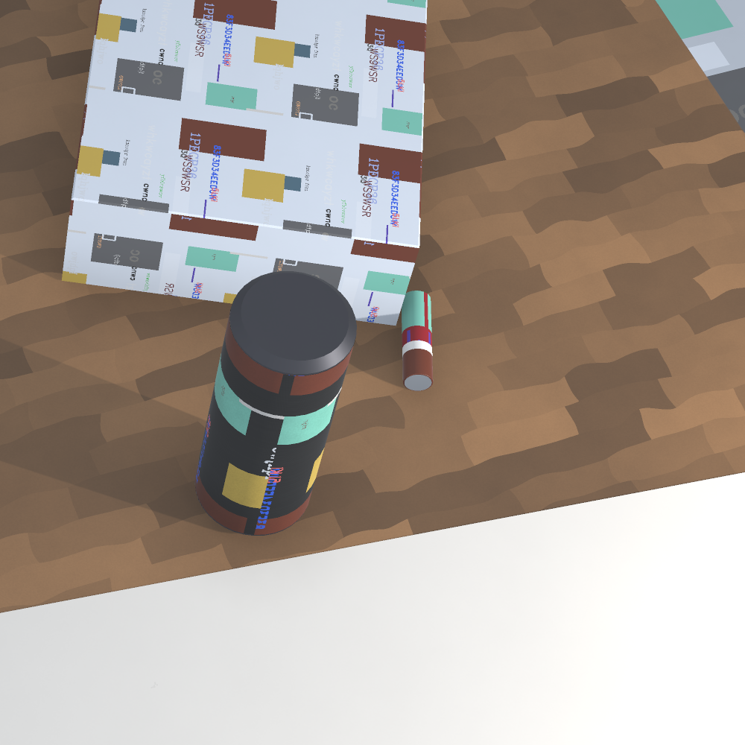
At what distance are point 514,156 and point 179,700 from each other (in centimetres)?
36.6

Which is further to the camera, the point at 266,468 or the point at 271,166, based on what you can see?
the point at 271,166

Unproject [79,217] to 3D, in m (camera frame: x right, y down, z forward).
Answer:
(-0.135, -0.071, 1.124)

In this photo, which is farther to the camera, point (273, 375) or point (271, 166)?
point (271, 166)

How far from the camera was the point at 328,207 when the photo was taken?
1.137m

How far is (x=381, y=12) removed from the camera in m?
1.216

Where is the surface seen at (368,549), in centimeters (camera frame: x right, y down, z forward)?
(-0.2, 8.0, 110.6)

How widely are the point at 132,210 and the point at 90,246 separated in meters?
0.035

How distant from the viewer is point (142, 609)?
1067 mm

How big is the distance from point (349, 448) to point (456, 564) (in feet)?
0.251

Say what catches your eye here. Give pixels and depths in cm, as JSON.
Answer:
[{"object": "can", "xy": [273, 401], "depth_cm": 101.0}]

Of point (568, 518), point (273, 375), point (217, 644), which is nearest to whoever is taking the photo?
point (273, 375)

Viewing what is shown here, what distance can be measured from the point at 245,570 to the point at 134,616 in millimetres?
56

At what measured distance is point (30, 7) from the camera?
126.2 centimetres

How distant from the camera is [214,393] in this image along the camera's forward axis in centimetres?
104.5

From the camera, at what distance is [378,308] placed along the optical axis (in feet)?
3.844

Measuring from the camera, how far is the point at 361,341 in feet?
3.851

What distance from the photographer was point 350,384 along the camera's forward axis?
1.158 meters
